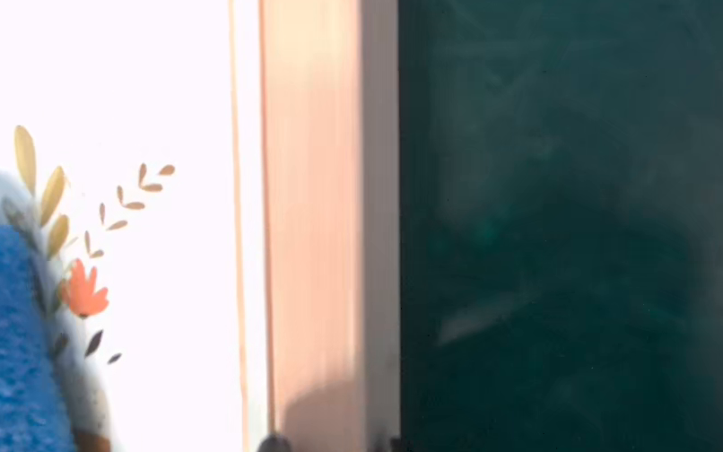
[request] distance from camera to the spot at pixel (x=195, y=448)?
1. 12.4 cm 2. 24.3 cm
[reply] 1
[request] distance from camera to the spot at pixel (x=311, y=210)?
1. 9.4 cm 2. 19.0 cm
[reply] 1
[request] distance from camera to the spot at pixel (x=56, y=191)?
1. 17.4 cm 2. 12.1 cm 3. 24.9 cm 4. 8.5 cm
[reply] 2
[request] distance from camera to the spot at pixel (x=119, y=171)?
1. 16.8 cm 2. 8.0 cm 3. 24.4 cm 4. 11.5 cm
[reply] 4
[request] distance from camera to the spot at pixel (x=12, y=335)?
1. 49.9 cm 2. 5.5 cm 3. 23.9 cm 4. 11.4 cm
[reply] 4
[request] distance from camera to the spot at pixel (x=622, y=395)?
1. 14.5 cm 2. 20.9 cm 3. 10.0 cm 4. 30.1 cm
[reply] 3
